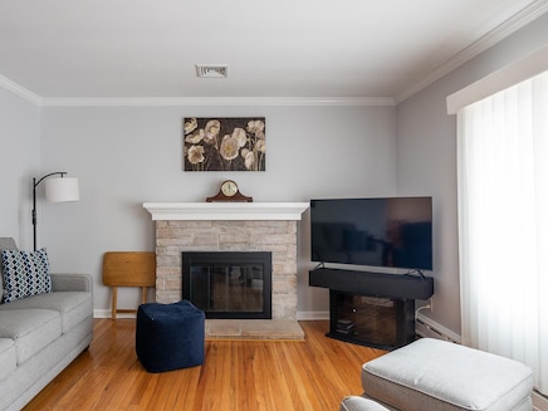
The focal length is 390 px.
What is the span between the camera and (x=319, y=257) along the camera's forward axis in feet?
13.2

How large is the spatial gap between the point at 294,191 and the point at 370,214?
3.16 feet

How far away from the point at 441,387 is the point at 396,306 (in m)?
1.80

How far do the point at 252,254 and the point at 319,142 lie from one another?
4.87 ft

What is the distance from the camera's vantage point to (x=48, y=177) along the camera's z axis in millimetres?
4098

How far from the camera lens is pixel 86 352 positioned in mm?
3204

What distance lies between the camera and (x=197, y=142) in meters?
4.27

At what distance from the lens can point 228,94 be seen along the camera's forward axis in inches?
165

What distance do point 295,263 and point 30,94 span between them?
340cm

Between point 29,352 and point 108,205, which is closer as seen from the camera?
point 29,352

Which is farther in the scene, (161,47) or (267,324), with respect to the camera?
(267,324)

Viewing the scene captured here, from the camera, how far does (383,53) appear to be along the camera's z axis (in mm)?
3243

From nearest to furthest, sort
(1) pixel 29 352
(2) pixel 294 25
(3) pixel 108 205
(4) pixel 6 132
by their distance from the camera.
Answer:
(1) pixel 29 352, (2) pixel 294 25, (4) pixel 6 132, (3) pixel 108 205

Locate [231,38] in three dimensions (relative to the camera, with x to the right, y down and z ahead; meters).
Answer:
(-0.32, -1.21, 2.80)

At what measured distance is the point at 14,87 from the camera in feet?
11.8

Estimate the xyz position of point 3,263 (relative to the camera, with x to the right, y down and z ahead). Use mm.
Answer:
(-2207, 471, 2902)

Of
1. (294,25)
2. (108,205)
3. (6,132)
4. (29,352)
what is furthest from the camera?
(108,205)

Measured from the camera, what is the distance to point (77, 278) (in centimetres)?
325

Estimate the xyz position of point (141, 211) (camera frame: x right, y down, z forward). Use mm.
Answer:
(-1508, 71, 4220)

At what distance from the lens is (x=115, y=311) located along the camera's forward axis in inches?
162

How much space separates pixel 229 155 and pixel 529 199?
2755 millimetres

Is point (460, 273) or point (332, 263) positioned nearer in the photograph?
point (460, 273)

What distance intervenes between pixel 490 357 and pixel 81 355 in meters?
3.00
